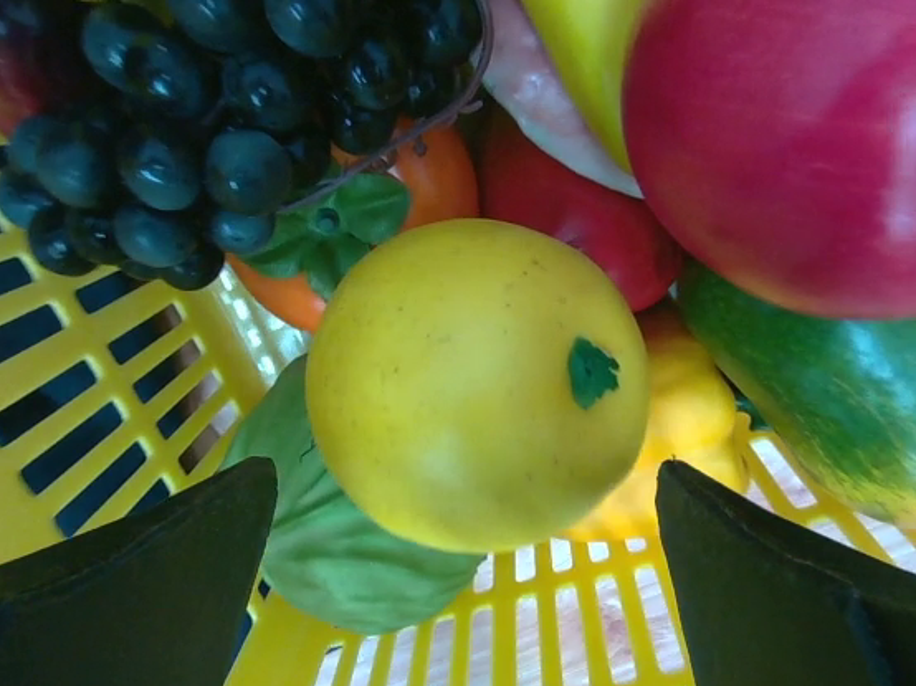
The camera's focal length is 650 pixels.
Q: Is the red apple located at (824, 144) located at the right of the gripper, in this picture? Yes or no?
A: Yes
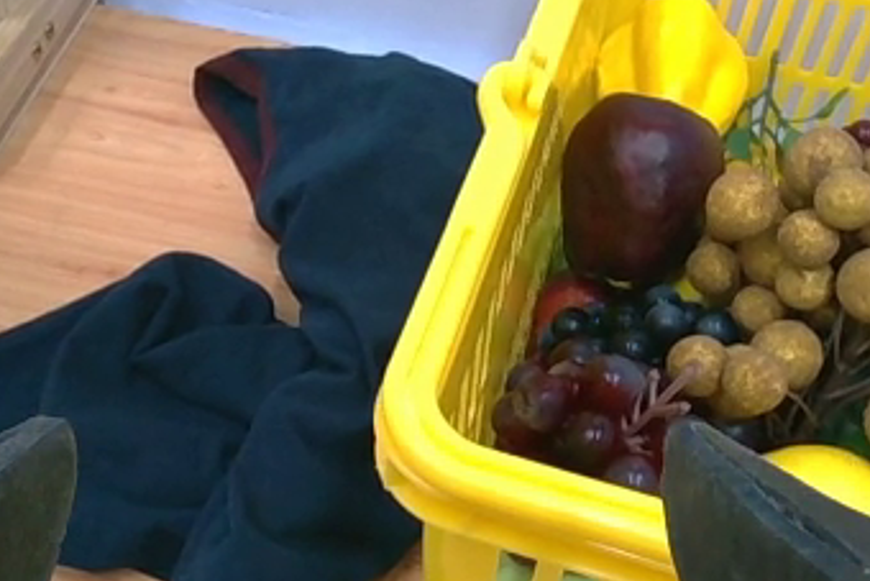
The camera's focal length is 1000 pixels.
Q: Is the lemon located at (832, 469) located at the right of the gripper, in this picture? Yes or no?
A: Yes
